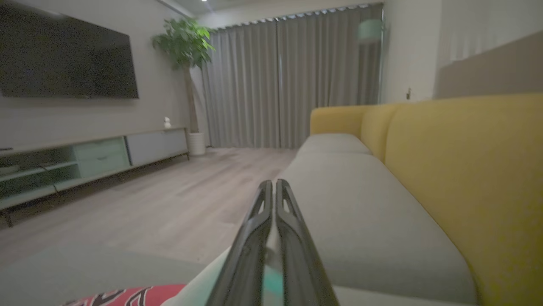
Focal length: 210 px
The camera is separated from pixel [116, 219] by 139.2 centimeters.
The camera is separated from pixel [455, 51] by 125.3 centimeters.
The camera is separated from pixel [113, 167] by 197.6 centimeters.
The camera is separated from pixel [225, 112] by 385.5 centimeters.
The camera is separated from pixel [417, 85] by 164.3 centimeters.
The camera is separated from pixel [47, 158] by 162.5 centimeters.
